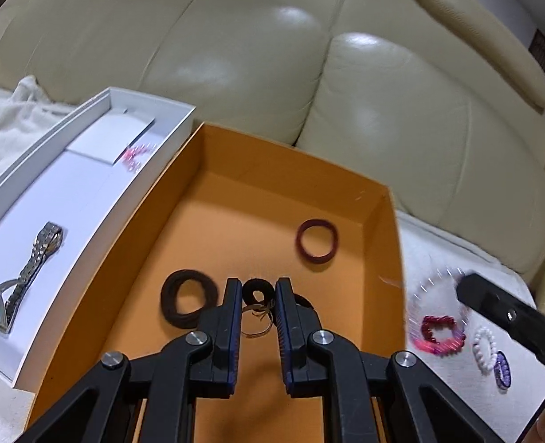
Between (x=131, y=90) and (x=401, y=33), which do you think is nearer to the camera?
(x=131, y=90)

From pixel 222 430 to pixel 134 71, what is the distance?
420 millimetres

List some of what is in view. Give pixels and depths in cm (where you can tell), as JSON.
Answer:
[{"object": "larger black hair tie", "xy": [187, 298]}, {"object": "orange box", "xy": [385, 222], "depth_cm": 24.5}, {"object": "thin brown band", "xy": [256, 322]}, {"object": "small black hair tie", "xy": [256, 291]}, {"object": "maroon band", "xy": [317, 241]}, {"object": "metal watch", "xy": [34, 262], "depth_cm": 15.4}]

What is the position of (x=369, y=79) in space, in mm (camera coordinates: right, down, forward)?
(147, -209, 348)

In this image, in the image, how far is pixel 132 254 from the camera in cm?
17.2

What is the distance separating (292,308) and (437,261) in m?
0.322

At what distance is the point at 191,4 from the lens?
1.022 feet

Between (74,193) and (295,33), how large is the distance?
372 millimetres

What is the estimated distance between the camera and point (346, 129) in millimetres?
360

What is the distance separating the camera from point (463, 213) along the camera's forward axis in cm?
36.2

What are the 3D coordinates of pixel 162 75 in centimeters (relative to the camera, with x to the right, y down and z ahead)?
(-14.8, -20.0, 31.3)

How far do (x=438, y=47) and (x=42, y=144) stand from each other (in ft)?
2.152

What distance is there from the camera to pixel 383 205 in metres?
0.258

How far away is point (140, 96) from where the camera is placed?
29.8cm

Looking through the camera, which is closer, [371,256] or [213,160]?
[371,256]

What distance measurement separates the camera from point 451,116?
0.337 meters

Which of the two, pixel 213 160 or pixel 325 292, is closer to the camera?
pixel 325 292

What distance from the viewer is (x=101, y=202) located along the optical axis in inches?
8.62
